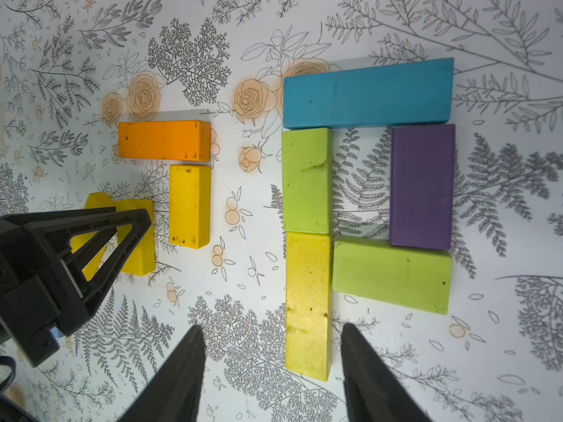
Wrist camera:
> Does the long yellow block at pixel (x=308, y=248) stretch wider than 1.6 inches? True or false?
false
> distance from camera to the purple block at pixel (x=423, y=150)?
about 5.4 inches
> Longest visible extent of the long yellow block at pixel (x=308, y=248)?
about 3.5 inches
